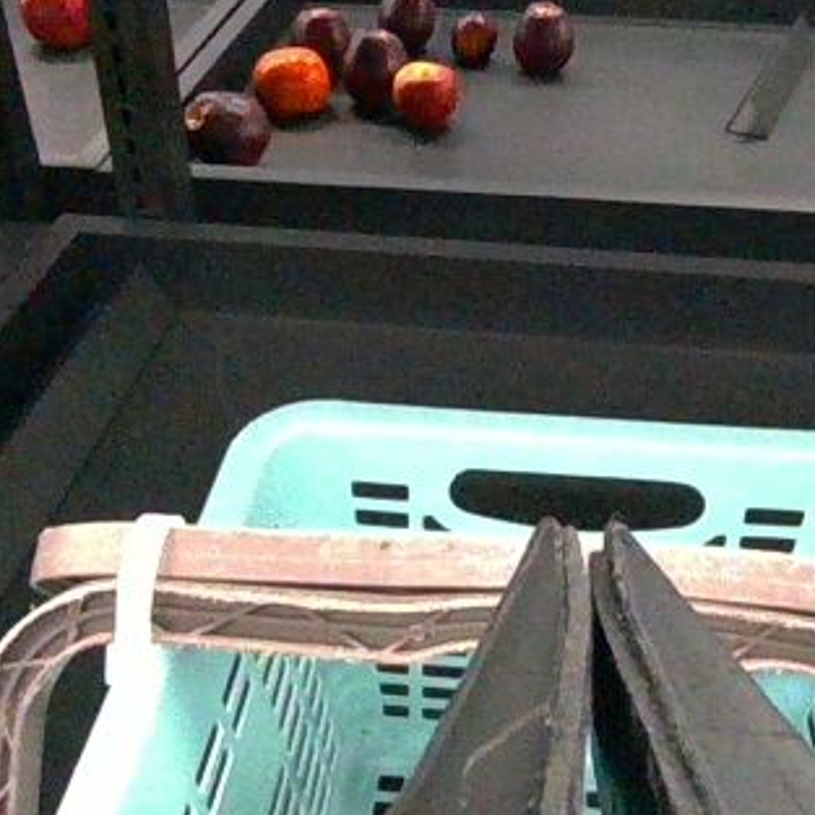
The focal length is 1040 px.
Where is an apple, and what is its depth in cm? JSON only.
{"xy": [425, 87], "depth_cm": 113.3}
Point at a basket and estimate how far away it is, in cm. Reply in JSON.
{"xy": [235, 777], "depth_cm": 36.2}
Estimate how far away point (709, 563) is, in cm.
21.8
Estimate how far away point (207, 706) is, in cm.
34.2
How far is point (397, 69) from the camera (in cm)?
117.8
